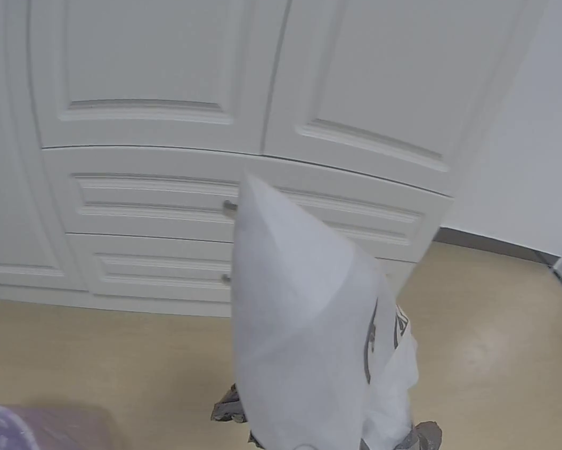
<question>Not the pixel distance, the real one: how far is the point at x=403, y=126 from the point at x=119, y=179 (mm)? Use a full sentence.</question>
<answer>The direct distance between the point at x=403, y=126 and the point at x=119, y=179 works out to 493 millimetres.</answer>
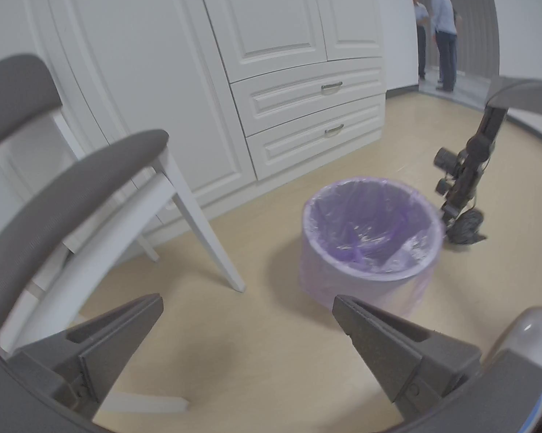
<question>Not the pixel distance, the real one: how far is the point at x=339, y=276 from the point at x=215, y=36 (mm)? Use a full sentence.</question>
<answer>The direct distance between the point at x=339, y=276 and the point at x=215, y=36 works out to 639 millimetres.</answer>
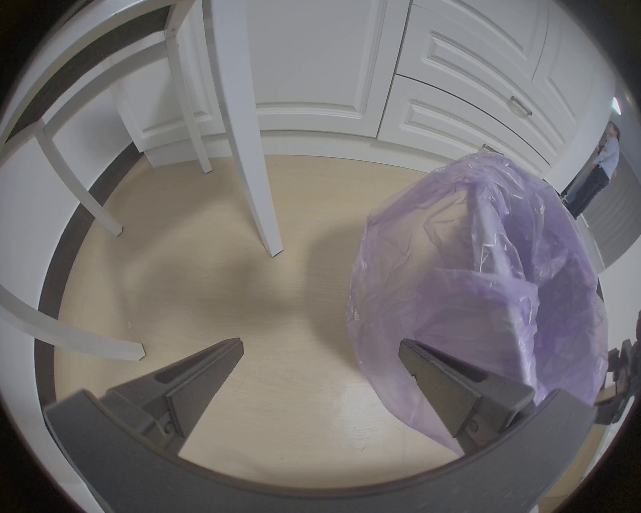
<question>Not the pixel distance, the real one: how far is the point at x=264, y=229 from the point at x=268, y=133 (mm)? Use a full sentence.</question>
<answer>The direct distance between the point at x=264, y=229 and the point at x=268, y=133 works out to 355 millimetres.</answer>
